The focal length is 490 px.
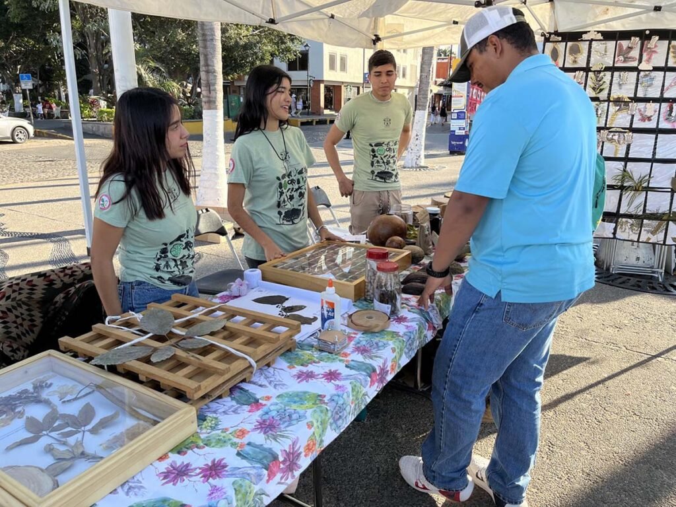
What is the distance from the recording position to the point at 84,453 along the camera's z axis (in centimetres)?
105

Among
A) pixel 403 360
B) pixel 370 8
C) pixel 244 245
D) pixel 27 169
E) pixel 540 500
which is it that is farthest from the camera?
pixel 27 169

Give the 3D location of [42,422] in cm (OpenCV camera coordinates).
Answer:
(-69, 40, 115)

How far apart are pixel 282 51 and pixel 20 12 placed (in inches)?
419

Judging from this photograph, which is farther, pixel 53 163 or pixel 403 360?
pixel 53 163

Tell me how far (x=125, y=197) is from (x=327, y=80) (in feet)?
116

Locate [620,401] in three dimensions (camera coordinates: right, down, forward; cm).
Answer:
(169, 89, 295)

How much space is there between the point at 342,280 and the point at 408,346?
44 cm

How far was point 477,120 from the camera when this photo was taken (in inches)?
57.9

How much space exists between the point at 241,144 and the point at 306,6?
200 cm

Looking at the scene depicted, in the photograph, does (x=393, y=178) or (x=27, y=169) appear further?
(x=27, y=169)

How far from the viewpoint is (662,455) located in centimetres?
247

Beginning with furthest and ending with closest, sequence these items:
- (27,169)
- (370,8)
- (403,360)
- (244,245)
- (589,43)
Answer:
(27,169), (589,43), (370,8), (244,245), (403,360)

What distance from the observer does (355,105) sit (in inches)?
142

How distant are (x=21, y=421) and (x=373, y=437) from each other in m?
1.82

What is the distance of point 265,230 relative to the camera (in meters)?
2.52

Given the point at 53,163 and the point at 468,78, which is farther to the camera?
the point at 53,163

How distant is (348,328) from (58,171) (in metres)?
11.3

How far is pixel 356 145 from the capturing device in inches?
146

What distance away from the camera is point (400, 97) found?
374cm

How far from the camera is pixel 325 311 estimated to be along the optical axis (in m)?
1.74

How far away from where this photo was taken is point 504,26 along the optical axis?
4.90 ft

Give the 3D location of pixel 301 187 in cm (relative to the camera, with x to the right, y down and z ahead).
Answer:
(-19, -35, 257)
